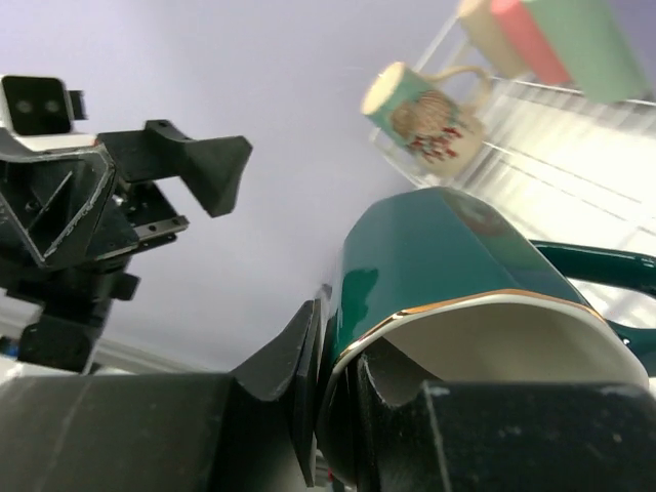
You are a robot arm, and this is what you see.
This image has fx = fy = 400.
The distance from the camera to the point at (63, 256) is twenty-three centimetres.
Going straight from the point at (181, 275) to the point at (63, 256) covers fifty centimetres.
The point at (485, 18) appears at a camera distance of forty-six centimetres.
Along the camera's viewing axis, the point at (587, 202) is forty centimetres out.
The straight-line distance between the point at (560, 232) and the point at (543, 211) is four centimetres.
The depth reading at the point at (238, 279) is seventy-four centimetres.
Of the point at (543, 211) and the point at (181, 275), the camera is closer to the point at (543, 211).
